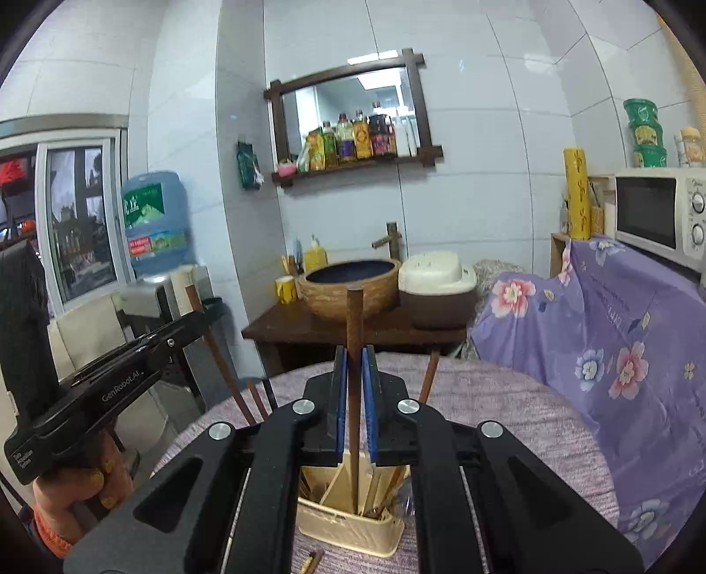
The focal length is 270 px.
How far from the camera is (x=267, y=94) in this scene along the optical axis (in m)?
1.07

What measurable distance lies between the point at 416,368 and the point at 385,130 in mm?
881

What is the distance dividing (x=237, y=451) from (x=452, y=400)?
0.50m

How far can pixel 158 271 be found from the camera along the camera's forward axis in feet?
2.74

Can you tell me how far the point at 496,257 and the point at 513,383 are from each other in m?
0.78

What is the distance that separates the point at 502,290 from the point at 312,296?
0.60 m

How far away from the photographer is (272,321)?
3.337 feet

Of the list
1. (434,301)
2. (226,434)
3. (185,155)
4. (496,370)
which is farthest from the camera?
(185,155)

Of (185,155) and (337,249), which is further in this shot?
(337,249)

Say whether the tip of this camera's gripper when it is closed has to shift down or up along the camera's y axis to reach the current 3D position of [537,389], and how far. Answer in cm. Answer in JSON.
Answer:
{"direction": "down", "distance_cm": 17.0}

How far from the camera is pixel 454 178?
3.416ft

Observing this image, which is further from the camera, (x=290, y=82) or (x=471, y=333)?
(x=290, y=82)

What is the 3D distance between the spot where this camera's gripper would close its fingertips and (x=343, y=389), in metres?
0.04

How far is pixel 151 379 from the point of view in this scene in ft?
0.33

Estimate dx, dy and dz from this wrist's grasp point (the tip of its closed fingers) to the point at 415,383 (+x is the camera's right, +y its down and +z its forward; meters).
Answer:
(0.131, 0.175, 0.414)

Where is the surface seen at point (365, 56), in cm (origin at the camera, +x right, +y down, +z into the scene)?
(5.2, -107.5, 94.0)

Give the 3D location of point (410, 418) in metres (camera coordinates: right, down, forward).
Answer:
(0.017, 0.040, 0.073)

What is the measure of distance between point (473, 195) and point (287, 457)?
119.6cm

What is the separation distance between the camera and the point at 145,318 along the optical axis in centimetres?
79.9

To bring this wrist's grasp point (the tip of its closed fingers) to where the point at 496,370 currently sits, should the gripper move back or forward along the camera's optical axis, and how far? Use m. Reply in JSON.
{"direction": "forward", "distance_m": 0.386}

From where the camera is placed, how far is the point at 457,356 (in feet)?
2.49

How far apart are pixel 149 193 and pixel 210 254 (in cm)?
35.9

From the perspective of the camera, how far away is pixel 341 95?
104.0 centimetres

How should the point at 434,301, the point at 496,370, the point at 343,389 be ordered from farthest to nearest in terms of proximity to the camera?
1. the point at 434,301
2. the point at 496,370
3. the point at 343,389

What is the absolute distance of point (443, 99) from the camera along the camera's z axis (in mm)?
937

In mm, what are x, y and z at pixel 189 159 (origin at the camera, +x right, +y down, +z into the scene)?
(-671, -511, 873)

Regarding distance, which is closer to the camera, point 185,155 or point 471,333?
point 471,333
